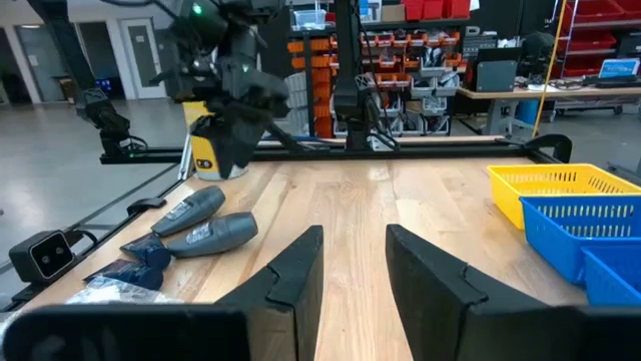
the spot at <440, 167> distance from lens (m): 0.7
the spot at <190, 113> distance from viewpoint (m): 0.6
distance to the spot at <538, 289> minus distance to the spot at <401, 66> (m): -1.9
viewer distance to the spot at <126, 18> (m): 4.5
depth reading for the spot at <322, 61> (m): 2.6
